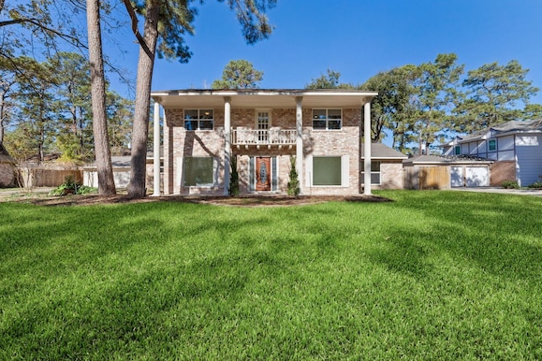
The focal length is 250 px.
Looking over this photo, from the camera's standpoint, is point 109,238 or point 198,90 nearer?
point 109,238

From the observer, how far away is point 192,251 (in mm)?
3498

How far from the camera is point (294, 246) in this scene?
371cm

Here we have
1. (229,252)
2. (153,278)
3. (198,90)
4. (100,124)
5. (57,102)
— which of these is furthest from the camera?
(57,102)

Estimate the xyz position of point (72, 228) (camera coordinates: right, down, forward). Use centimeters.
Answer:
(-376, 91, 455)

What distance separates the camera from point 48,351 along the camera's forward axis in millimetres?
1658

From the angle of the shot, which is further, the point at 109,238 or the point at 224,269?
the point at 109,238

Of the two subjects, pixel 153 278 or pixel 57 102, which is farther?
pixel 57 102

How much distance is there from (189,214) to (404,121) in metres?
27.5

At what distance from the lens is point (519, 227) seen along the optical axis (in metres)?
4.90

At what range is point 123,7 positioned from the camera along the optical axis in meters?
9.94

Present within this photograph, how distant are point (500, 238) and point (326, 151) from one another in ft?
30.8

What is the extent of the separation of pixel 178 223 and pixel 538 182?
26.3 m

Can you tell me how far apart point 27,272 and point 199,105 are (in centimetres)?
1128

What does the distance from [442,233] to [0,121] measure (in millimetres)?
32279

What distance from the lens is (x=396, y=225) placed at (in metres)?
4.84

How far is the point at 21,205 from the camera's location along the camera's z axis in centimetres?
687

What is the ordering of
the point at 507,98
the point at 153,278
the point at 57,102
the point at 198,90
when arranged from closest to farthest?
the point at 153,278 → the point at 198,90 → the point at 57,102 → the point at 507,98

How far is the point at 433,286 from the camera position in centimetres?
259

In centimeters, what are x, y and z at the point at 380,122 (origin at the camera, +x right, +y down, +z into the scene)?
(1207, -648, 2736)

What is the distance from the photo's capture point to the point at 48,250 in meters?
3.48

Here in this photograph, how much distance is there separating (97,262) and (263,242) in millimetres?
2251

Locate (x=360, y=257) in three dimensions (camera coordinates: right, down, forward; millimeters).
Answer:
(1200, 1033, 3309)
